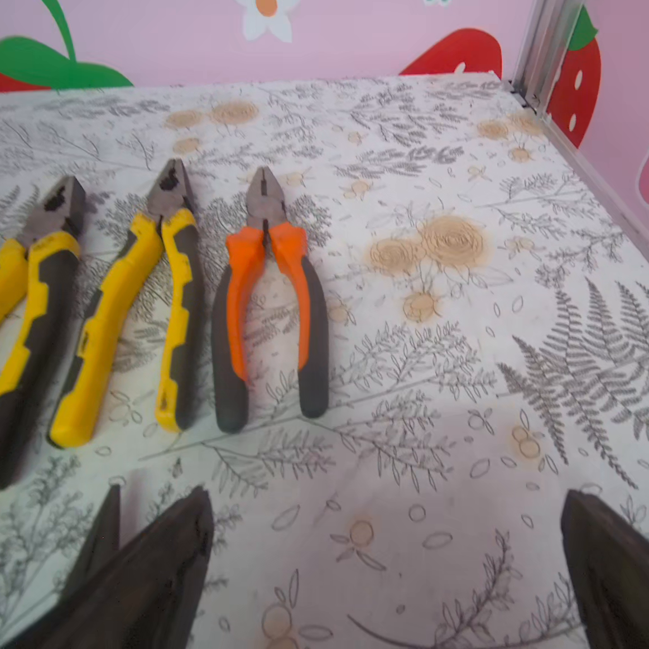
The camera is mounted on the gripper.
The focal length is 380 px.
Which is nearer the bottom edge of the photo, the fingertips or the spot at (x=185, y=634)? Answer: the spot at (x=185, y=634)
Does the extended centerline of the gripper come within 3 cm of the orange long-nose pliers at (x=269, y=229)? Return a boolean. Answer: false
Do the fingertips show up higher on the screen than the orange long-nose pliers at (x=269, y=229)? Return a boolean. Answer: false
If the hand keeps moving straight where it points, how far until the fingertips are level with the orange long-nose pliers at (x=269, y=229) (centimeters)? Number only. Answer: 14.2
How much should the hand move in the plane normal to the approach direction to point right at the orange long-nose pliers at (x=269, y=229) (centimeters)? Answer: left 6.4; up 3.1
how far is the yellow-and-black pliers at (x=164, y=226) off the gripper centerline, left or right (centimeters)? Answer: left 12.2
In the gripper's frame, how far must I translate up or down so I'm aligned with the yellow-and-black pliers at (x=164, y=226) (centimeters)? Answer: up 3.2
